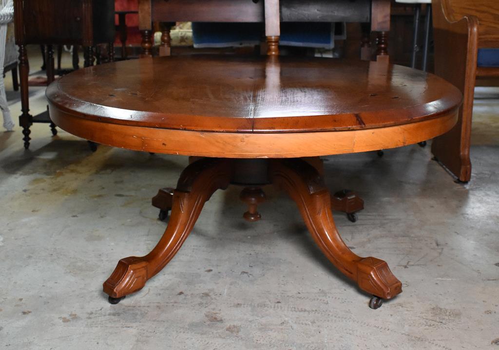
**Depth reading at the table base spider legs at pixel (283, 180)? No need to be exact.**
270 cm

